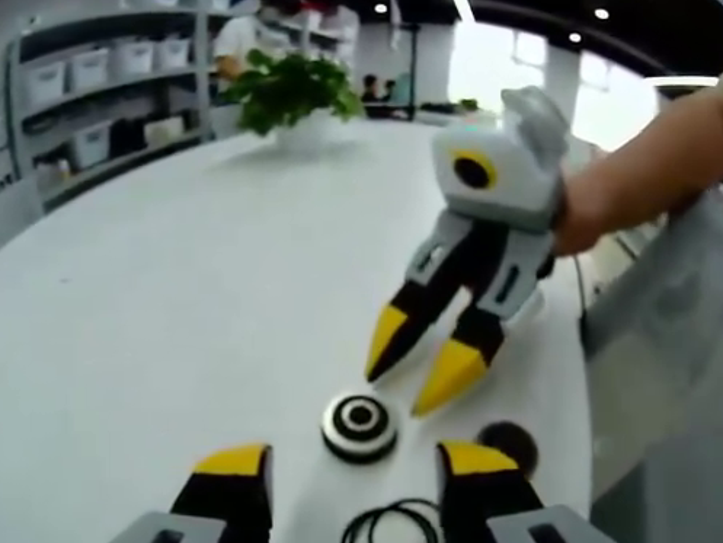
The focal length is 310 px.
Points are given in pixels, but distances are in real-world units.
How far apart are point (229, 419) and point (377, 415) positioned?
0.304ft

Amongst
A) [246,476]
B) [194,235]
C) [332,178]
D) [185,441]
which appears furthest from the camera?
[332,178]

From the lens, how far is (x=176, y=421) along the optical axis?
156 millimetres

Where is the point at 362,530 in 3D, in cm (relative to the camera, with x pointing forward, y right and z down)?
(11.4, 0.2, 12.7)

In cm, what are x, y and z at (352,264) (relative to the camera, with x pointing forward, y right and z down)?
(32.0, -0.9, -0.8)

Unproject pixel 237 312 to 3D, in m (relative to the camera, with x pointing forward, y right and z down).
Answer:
(0.249, -0.106, 0.034)

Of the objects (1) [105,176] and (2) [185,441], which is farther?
(1) [105,176]

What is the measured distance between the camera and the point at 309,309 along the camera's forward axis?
0.842ft

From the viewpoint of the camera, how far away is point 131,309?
24.2 centimetres

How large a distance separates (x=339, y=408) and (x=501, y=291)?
11.1cm

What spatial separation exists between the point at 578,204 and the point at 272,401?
0.254 meters

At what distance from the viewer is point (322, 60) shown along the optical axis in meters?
0.651

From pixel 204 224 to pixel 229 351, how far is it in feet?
0.858

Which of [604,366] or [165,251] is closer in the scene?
[604,366]

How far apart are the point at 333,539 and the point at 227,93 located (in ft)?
2.744

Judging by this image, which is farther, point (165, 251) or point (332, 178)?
point (332, 178)

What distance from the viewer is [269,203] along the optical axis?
18.42 inches

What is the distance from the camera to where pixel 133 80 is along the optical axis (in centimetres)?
131.2

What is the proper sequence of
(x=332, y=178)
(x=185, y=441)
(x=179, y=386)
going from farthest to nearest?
(x=332, y=178), (x=179, y=386), (x=185, y=441)

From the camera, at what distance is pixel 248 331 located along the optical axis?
23.1 cm

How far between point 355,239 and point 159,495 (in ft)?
1.051

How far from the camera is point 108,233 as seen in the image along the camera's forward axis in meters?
0.393

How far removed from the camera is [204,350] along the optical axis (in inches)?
8.26
